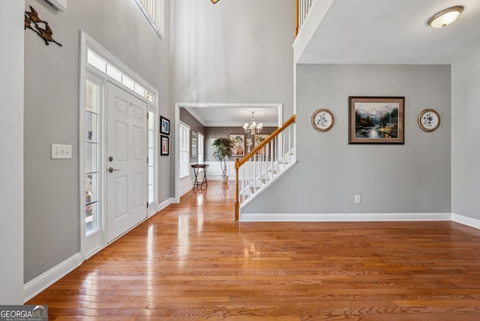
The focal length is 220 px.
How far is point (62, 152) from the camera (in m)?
1.91
